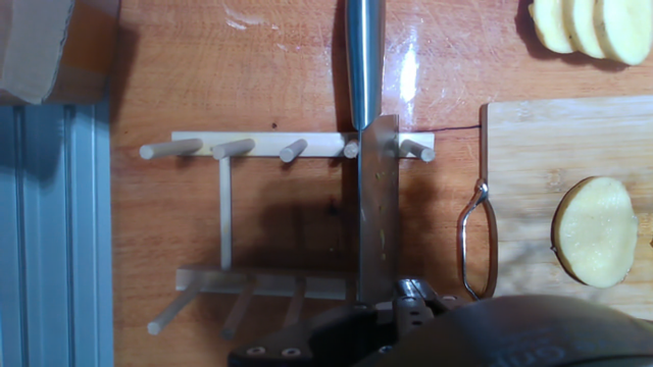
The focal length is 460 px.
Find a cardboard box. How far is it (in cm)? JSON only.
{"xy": [57, 32], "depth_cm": 25.4}
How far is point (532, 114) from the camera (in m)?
0.361
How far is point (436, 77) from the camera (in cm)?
37.7
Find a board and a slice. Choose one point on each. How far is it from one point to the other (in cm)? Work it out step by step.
Board: pixel (558, 142), depth ~ 36.2 cm
Slice: pixel (595, 220), depth ~ 35.4 cm
Difference in the image plane ~ 6.5 cm
Depth difference = 36.2 - 35.4 = 0.8 cm
Straight-line distance = sqrt(difference in the image plane**2 + depth difference**2) = sqrt(6.5**2 + 0.8**2) = 6.5 cm
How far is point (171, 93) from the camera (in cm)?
38.6
